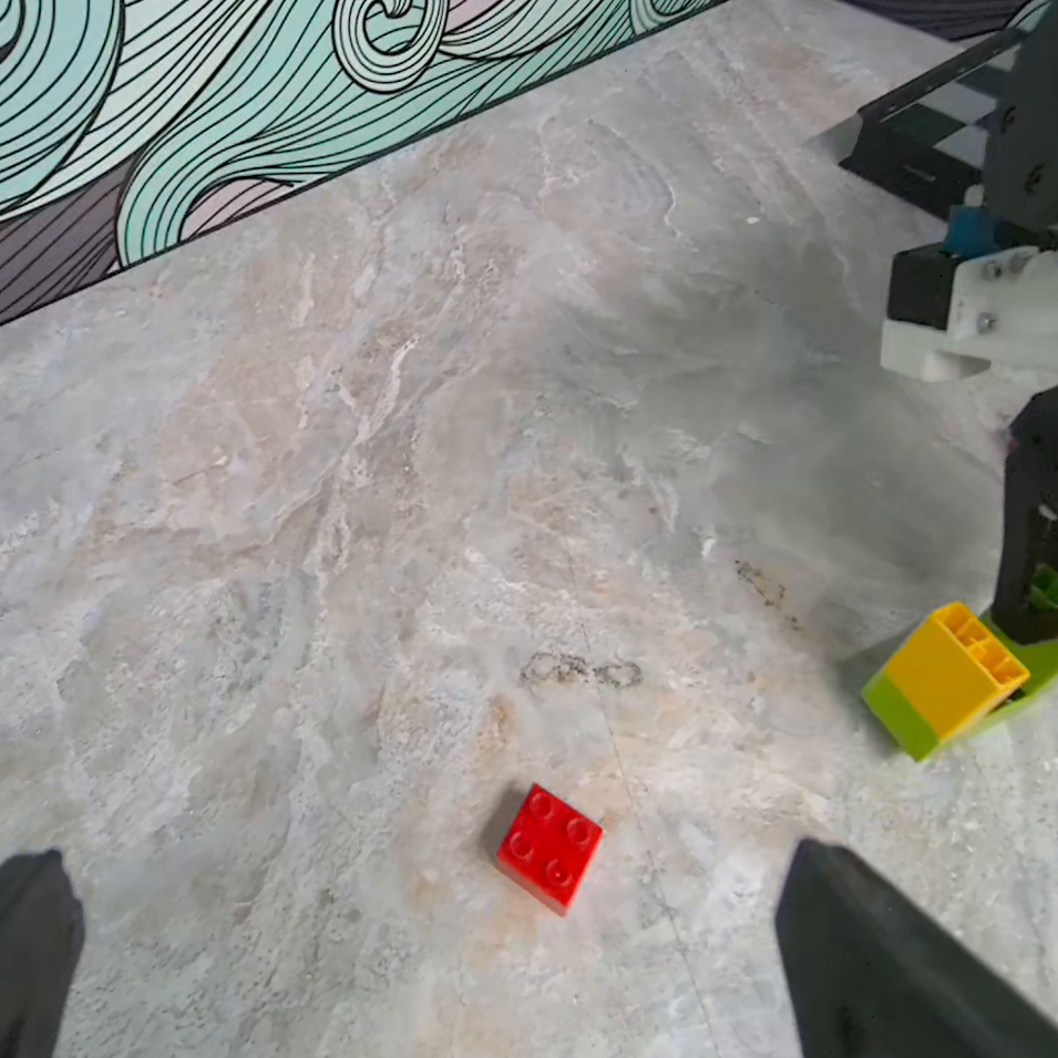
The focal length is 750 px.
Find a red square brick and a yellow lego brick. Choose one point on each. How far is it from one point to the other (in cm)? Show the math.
Red square brick: pixel (550, 844), depth ≈ 29.3 cm
Yellow lego brick: pixel (948, 674), depth ≈ 28.4 cm
Difference across the image ≈ 16.4 cm
Depth difference = 29.3 - 28.4 = 0.9 cm
Distance = sqrt(difference across the image^2 + depth difference^2) = sqrt(16.4^2 + 0.9^2) = 16.4 cm
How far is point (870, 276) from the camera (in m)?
0.500
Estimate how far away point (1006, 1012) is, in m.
0.067
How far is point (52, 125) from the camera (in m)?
0.528
